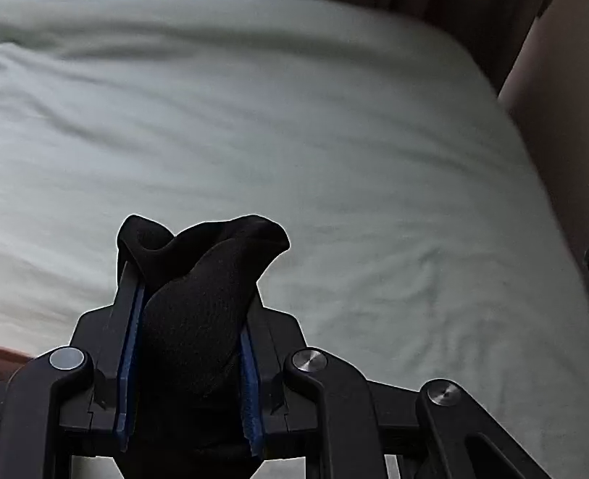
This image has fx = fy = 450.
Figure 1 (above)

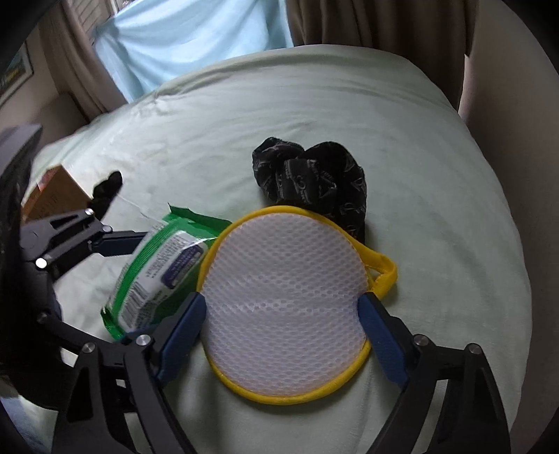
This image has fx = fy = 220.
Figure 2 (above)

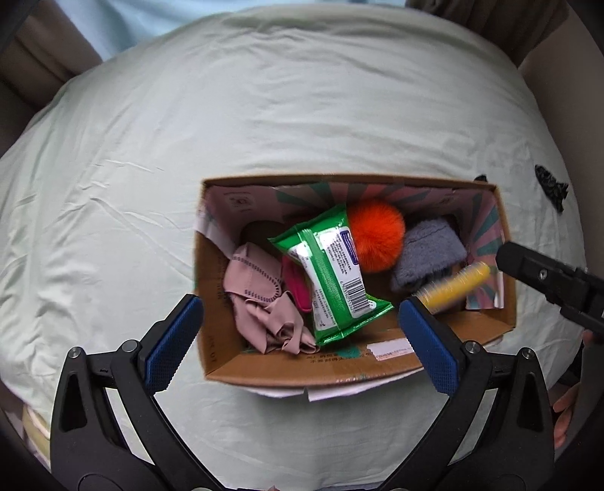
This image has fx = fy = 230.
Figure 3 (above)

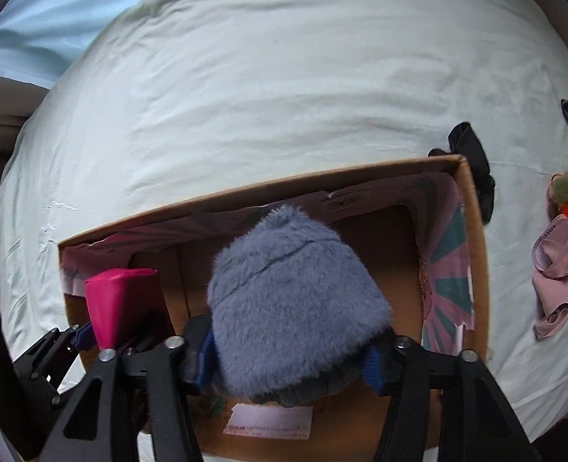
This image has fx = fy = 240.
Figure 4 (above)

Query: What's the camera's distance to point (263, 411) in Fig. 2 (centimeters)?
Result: roughly 8.1 centimetres
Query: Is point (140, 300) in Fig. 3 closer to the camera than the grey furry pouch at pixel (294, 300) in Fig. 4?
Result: no
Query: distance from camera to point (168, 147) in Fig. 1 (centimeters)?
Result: roughly 44.1 centimetres
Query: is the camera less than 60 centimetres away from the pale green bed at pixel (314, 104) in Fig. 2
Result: yes
